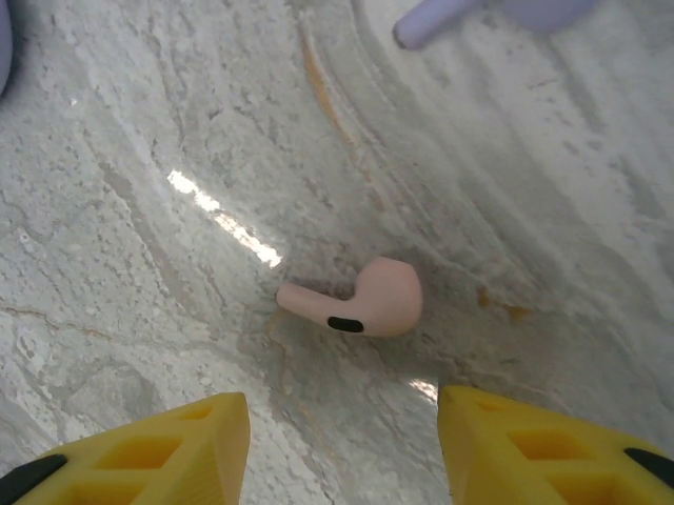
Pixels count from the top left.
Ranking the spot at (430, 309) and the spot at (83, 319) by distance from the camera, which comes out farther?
the spot at (83, 319)

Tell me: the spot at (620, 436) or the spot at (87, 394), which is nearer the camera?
the spot at (620, 436)

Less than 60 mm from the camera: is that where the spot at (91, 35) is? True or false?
false

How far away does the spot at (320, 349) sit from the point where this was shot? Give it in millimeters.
around 101 mm

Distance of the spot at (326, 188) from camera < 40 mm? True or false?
false

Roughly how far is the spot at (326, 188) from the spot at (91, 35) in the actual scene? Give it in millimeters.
around 65 mm

